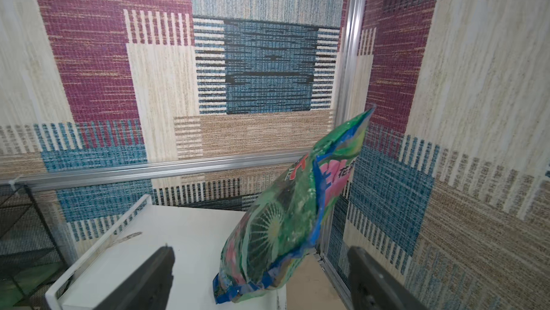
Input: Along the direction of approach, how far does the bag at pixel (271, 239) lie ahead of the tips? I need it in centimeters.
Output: 5.5 centimeters in the pointing direction.
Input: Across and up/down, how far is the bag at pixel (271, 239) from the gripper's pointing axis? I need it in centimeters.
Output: Go 0.8 centimeters to the right and 5.3 centimeters down.
